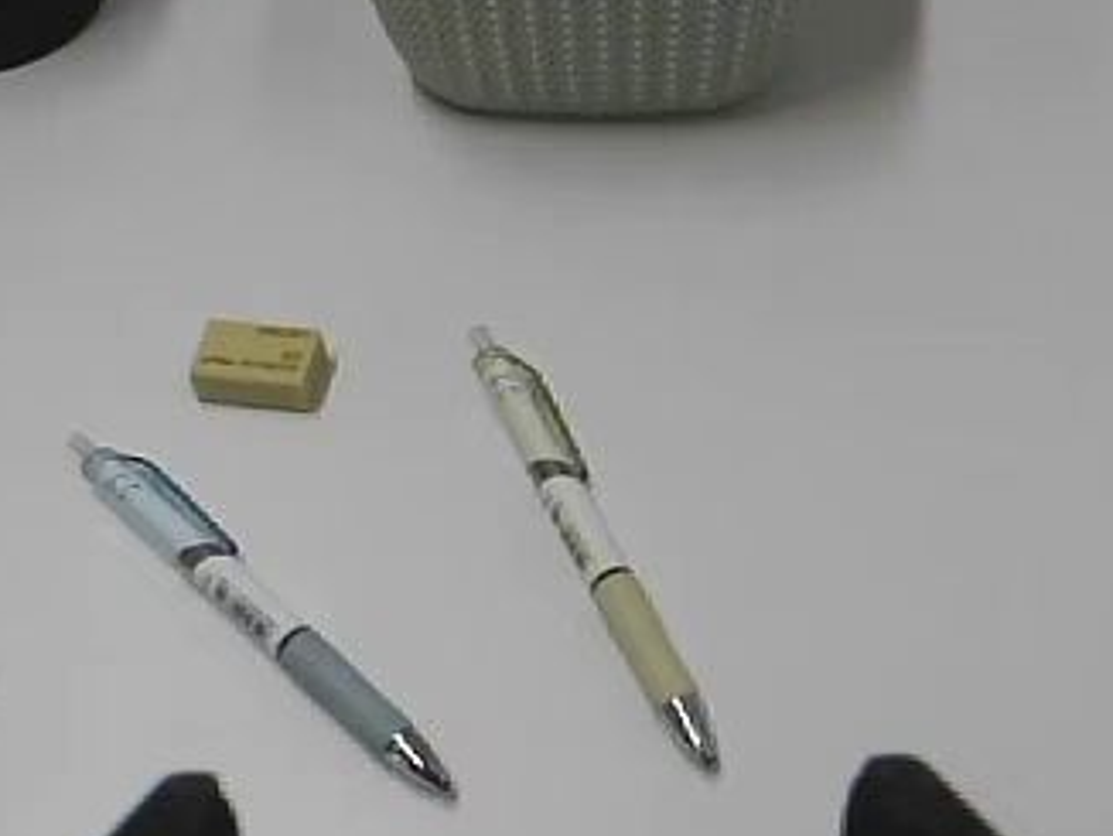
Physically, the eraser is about 3.6 centimeters in length.
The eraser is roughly 2.2 centimeters across.
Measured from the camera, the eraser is 44.2 centimeters away.
